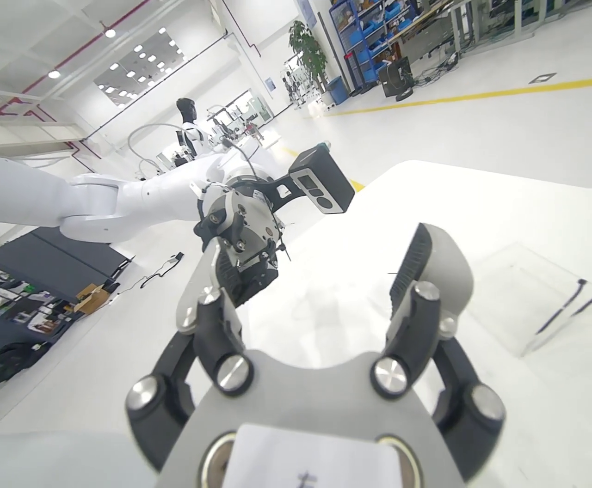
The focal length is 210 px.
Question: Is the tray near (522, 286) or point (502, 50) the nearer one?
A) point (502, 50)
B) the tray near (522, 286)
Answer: B

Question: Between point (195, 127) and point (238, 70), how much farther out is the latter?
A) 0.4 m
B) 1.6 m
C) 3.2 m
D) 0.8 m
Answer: C

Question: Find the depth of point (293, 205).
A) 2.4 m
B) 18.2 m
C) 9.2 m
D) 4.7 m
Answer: A

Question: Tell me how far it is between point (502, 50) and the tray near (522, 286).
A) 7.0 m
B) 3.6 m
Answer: B

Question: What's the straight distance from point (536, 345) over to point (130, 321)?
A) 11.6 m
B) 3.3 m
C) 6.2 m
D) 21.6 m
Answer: B

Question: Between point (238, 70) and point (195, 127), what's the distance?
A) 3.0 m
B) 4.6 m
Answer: B

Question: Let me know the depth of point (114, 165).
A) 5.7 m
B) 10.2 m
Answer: A

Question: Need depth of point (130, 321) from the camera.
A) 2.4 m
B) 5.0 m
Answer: A

